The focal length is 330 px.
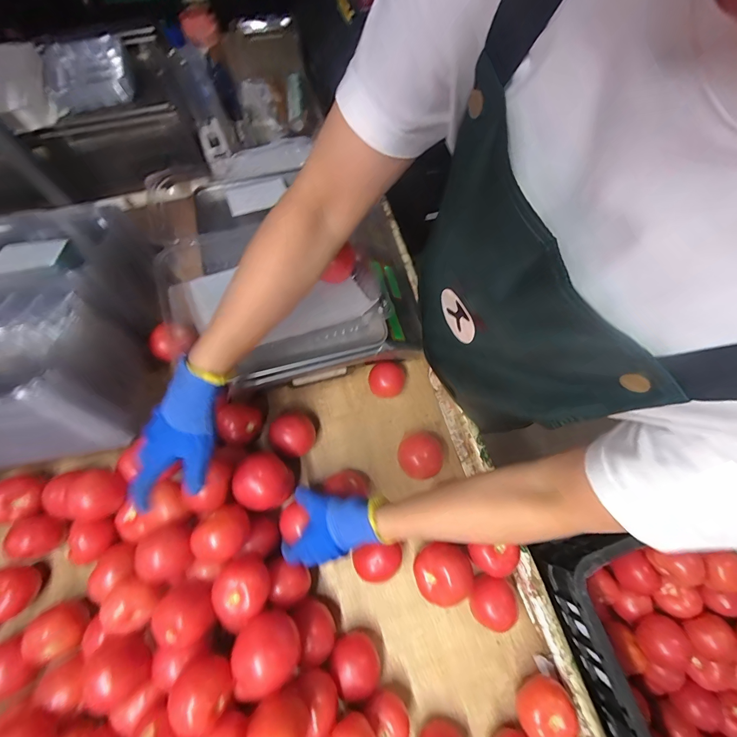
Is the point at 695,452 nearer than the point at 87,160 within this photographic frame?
Yes

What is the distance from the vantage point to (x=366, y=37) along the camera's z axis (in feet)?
0.753

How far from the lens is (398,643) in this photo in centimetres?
46.3

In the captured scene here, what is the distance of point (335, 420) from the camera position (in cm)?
55.7

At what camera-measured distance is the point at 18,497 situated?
0.459 m

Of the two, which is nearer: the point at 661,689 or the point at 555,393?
the point at 555,393

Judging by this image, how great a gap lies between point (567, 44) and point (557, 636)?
24.22 inches

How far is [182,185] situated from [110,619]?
720 mm

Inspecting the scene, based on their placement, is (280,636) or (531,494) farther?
(280,636)

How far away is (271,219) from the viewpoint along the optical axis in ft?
1.020

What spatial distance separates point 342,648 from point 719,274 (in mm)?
533

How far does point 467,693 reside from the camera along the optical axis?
448 mm

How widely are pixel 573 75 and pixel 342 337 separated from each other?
361 mm

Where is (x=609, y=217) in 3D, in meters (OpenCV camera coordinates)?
(0.126, -0.079, 0.174)

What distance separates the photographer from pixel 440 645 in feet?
1.539

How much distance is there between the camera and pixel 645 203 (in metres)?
0.159

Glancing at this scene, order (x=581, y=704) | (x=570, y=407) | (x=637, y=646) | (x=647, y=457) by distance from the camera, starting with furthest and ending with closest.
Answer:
(x=637, y=646), (x=581, y=704), (x=570, y=407), (x=647, y=457)

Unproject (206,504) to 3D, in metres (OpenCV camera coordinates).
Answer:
(-0.205, 0.172, 0.419)

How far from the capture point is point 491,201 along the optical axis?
0.755 feet

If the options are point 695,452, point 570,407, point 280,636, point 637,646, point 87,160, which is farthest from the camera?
point 87,160

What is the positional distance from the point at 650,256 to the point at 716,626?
26.85 inches

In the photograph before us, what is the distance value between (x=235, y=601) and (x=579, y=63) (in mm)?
541

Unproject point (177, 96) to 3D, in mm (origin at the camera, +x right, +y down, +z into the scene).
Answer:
(-399, -570, 694)
